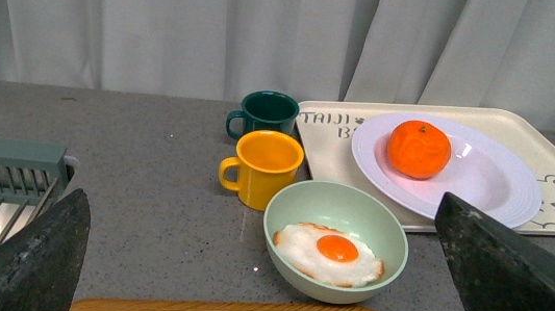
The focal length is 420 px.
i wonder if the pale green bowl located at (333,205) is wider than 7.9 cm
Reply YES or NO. YES
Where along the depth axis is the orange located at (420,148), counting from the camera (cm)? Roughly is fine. Roughly 52 cm.
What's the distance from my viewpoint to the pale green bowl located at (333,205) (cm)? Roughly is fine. 45 cm from the camera.
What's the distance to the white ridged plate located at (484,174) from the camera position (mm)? I'd estimate 561 mm.
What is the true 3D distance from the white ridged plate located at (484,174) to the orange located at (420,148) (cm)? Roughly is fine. Around 13 cm, point to point.
